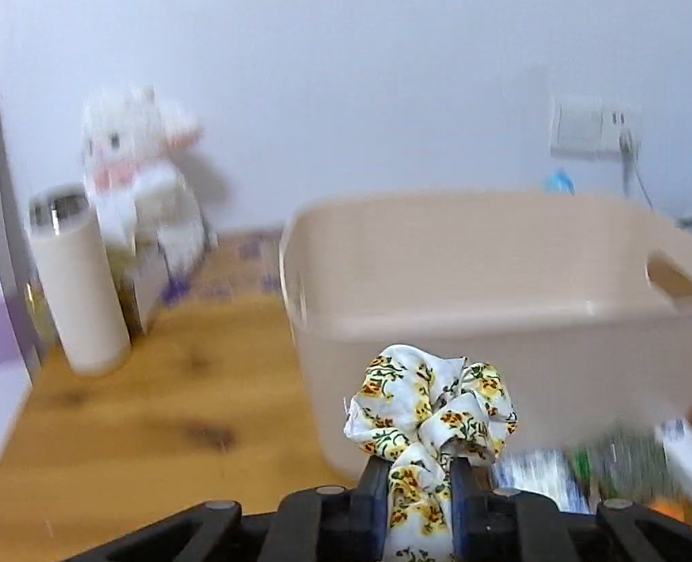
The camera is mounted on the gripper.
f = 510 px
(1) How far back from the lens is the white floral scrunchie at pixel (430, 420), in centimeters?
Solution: ~14.1 centimeters
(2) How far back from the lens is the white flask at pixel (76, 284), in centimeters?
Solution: ~38.5 centimeters
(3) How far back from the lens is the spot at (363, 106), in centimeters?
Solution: ~65.4 centimeters
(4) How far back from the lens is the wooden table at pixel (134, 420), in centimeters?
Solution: ~35.8 centimeters
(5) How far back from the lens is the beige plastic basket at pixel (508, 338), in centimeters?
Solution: ~22.9 centimeters
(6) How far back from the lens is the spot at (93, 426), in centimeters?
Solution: ~35.3 centimeters
